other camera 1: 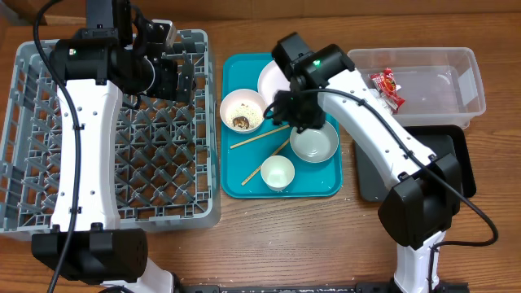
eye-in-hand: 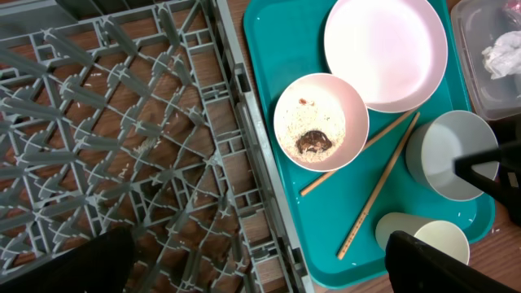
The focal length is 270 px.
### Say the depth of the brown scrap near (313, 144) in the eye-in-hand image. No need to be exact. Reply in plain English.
Judging by eye, the brown scrap near (313, 144) in the eye-in-hand image is 34 centimeters from the camera.

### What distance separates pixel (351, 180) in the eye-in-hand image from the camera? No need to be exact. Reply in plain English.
In camera coordinates, pixel (351, 180) in the eye-in-hand image has a depth of 37 centimeters.

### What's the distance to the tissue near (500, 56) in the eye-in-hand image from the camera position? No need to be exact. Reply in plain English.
The tissue near (500, 56) in the eye-in-hand image is at a depth of 39 centimeters.

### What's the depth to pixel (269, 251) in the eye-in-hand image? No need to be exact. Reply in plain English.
In camera coordinates, pixel (269, 251) in the eye-in-hand image has a depth of 35 centimeters.

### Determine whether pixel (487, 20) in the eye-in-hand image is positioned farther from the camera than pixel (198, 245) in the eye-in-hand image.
Yep.

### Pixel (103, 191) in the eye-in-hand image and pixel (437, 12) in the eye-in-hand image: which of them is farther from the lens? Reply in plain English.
Comparing pixel (437, 12) in the eye-in-hand image and pixel (103, 191) in the eye-in-hand image, the more distant object is pixel (437, 12) in the eye-in-hand image.

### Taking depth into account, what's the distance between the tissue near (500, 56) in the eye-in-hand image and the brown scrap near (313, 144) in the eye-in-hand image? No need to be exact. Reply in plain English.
From the tissue near (500, 56) in the eye-in-hand image to the brown scrap near (313, 144) in the eye-in-hand image it is 33 centimeters.

